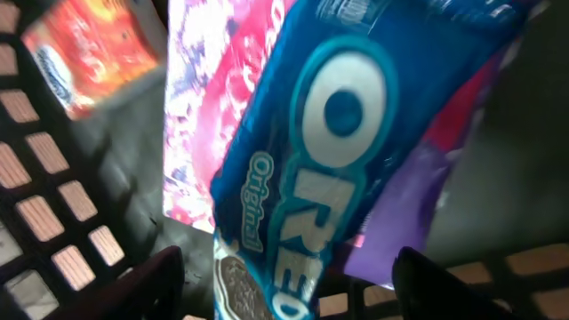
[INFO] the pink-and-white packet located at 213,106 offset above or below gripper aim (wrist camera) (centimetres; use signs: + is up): +4.2
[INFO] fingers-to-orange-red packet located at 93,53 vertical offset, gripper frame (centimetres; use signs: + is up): +5.7
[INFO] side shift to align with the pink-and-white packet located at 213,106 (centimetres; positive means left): +2.7
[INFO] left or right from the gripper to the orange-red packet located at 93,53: left
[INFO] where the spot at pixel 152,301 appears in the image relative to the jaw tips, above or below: below
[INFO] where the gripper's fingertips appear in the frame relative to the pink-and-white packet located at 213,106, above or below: below
